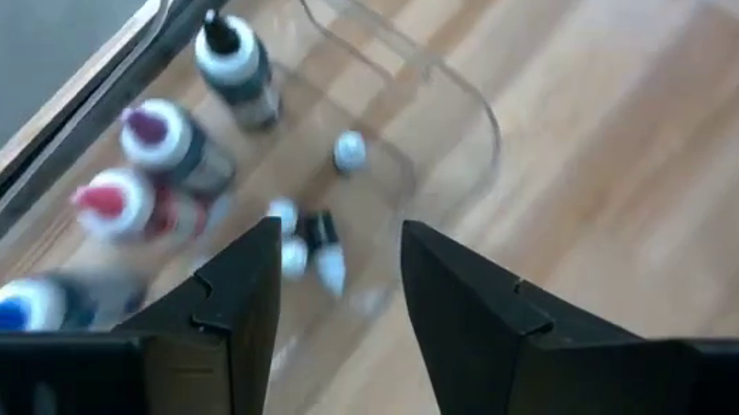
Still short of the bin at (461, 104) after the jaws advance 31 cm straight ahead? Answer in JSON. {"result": false}
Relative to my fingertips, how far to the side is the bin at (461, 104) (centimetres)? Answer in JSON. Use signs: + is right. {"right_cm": 8.8}
